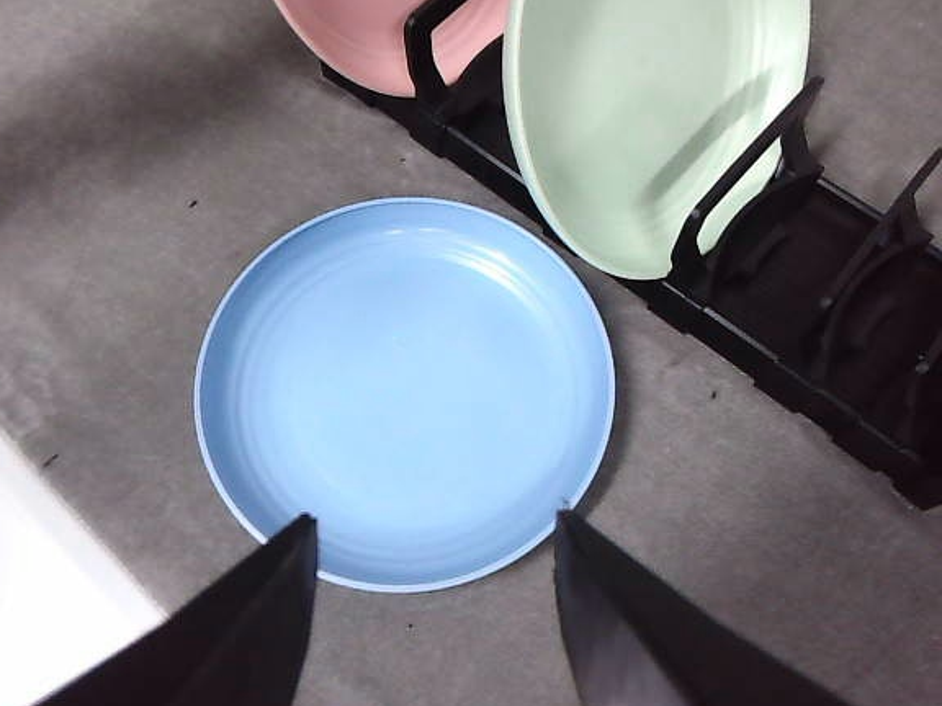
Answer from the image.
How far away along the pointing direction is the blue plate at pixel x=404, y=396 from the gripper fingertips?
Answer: about 234 mm
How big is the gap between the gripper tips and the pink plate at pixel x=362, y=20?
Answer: about 356 mm
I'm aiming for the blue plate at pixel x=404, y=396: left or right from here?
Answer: left
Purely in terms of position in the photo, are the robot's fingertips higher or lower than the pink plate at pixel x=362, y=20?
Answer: lower
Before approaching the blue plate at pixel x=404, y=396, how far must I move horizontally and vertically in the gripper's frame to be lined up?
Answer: 14 mm left, 79 mm down
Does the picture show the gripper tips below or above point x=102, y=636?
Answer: above
